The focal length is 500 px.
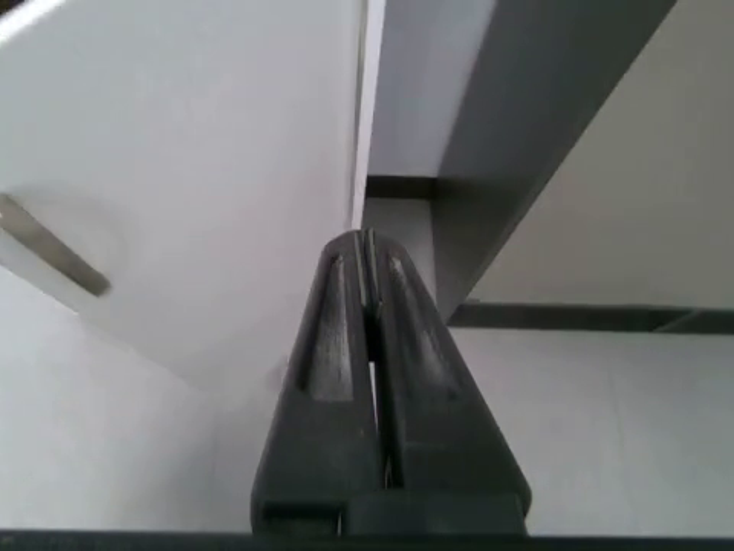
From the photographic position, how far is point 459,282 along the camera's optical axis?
79.7 cm

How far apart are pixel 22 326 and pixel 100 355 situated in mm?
173

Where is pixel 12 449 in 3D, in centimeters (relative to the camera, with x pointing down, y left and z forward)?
(31.2, 63.5, 86.0)

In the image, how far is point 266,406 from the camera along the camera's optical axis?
2.932ft

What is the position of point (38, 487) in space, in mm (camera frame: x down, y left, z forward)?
(373, 576, 845)

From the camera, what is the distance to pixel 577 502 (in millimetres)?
865

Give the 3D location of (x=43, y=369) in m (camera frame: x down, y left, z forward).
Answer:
(0.176, 0.604, 0.898)

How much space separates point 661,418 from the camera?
2.968ft

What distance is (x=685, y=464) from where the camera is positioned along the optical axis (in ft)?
2.91

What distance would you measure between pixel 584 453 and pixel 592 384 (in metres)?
0.12

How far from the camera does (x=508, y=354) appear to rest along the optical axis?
929 millimetres

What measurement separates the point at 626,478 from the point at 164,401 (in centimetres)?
80.3

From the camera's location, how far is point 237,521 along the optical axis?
84.2 cm

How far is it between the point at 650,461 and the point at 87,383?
99.3 centimetres

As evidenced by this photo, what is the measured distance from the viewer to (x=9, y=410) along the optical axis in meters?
0.88

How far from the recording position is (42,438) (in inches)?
34.08
